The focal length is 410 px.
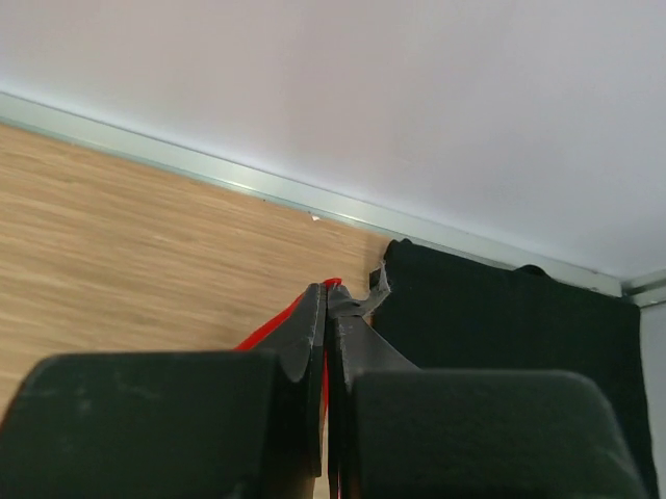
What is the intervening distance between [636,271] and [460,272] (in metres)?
0.229

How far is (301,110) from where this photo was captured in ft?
0.954

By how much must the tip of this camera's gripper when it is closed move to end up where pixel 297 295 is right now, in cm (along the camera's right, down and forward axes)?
(-2.7, 1.9, 17.4)

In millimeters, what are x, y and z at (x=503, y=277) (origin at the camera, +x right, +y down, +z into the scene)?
(146, 24, 353)

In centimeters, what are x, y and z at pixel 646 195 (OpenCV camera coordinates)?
(24.3, -4.1, 31.3)

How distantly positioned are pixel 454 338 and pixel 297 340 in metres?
0.258

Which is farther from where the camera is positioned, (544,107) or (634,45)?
(544,107)

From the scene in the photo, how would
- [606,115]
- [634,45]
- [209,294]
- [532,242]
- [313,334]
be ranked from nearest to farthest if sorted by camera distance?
[313,334], [634,45], [606,115], [209,294], [532,242]

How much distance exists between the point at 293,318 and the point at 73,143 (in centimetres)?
30.1

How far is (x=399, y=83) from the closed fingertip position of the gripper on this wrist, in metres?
0.168

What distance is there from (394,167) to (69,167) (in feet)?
0.830

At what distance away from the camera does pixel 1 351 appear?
254mm

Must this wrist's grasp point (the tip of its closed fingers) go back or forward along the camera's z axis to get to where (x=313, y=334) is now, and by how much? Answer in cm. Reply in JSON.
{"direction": "back", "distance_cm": 5.1}

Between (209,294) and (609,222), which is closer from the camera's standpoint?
(209,294)

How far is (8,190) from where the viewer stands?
290 mm

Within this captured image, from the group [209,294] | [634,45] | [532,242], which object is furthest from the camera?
[532,242]

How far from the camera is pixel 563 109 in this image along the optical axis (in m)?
0.253

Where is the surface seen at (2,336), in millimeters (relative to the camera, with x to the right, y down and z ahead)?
(-212, 56, 257)

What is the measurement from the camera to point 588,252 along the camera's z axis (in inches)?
15.89

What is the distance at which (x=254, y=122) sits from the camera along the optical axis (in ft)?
1.014

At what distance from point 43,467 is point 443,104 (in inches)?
10.87

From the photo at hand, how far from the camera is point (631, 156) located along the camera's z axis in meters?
0.279

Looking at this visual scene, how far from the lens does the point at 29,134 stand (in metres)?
0.309

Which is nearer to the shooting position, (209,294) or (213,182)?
(209,294)

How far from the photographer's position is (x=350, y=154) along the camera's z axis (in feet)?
1.069

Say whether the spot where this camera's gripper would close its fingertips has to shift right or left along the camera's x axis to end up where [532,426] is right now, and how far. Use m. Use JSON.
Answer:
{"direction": "right", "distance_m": 0.018}

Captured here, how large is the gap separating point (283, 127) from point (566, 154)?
0.206 meters
